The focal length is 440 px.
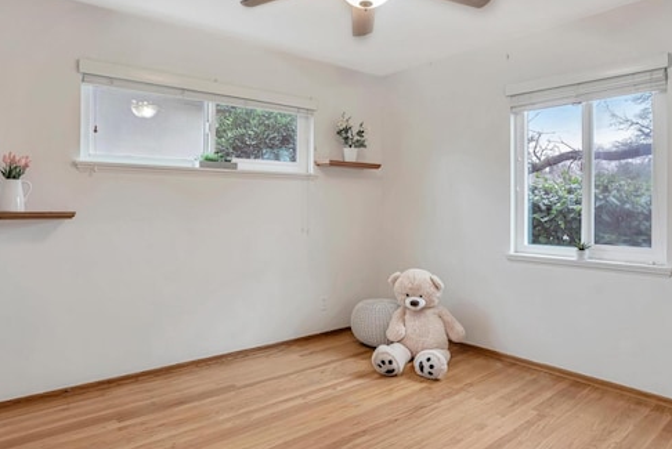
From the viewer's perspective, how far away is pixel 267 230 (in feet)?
11.8

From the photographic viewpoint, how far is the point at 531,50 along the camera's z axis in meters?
3.21

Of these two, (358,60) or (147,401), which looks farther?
(358,60)

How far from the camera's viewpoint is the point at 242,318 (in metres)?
3.47

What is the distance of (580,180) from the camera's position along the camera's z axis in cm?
308

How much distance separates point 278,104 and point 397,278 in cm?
171

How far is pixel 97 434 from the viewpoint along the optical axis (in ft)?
7.41

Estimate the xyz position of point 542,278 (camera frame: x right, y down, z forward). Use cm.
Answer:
(148, 38, 320)

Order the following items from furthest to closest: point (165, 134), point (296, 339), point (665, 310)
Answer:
point (296, 339)
point (165, 134)
point (665, 310)

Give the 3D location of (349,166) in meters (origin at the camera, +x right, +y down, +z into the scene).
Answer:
(0.12, -0.52, 3.95)

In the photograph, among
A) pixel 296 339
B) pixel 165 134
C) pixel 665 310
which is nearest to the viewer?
pixel 665 310

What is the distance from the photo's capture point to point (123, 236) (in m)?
2.91

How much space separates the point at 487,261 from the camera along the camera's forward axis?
3.52 meters

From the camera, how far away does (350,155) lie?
3.97 m

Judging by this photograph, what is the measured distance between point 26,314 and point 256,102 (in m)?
2.10

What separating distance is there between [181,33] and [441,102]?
2.15 meters

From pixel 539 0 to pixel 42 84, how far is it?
3041 mm

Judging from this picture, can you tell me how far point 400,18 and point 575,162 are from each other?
5.16 feet

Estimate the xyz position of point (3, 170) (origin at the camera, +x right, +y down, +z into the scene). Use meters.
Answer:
(-1.85, -0.30, 2.43)

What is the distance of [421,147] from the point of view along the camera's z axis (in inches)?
157

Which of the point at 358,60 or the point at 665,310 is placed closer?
the point at 665,310

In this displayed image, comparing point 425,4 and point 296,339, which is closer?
point 425,4

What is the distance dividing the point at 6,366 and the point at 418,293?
8.73 feet
